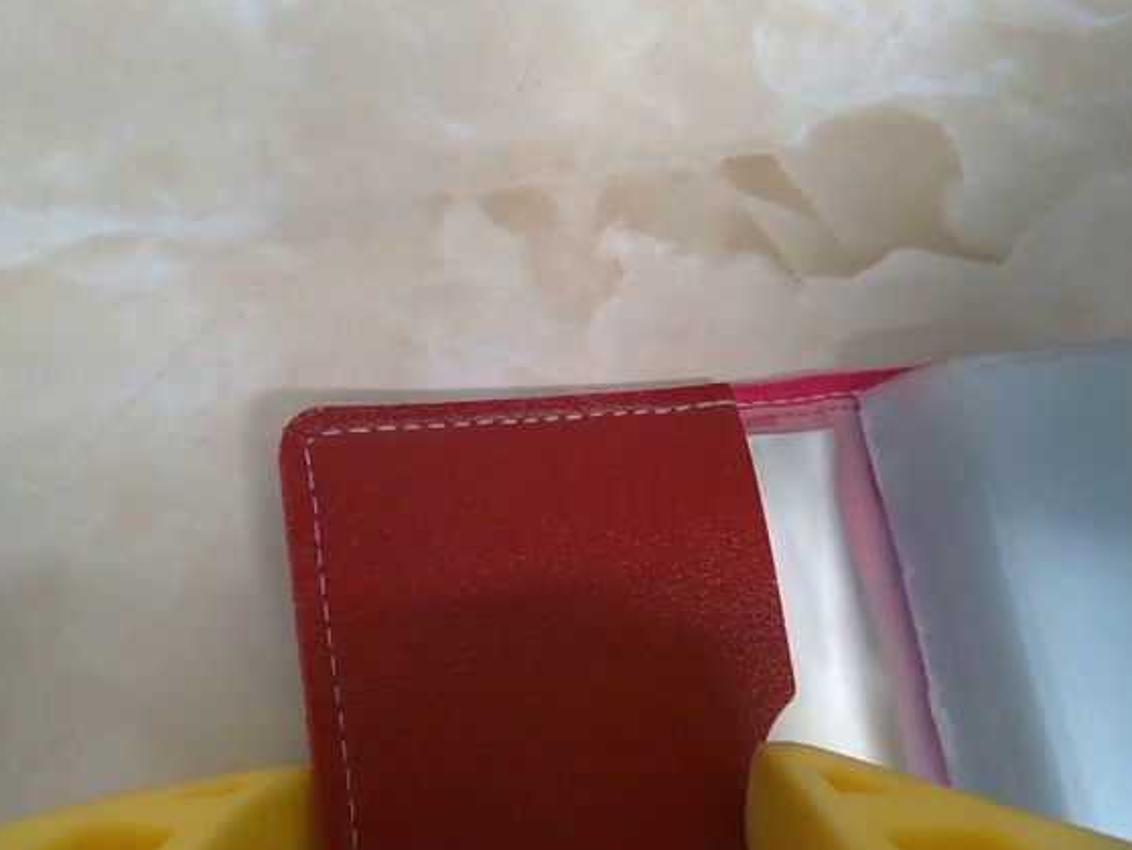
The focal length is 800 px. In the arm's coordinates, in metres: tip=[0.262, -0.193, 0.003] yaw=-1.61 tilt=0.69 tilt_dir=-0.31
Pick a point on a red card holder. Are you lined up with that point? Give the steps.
Red card holder: at (548, 674)
Where the gripper would land if it went straight down: (535, 778)
Offset right in the image ≈ 0.001 m
Offset up in the image ≈ 0.012 m
Image right, in the arm's axes = (cos(yaw), sin(yaw)) = (cos(-1.61), sin(-1.61)) = (-0.039, -0.999)
Image up, in the arm's axes = (-sin(yaw), cos(yaw)) = (0.999, -0.039)
Move = offset right · image right + offset up · image up = 0.001 · (-0.039, -0.999) + 0.012 · (0.999, -0.039) = (0.012, -0.001) m
New position = tip + move = (0.262, -0.193) + (0.012, -0.001) = (0.274, -0.194) m
Length of the move = √(0.012² + (-0.001)²) = 0.012 m
Lined up (within 0.02 m)? 0.012 < 0.02, so yes
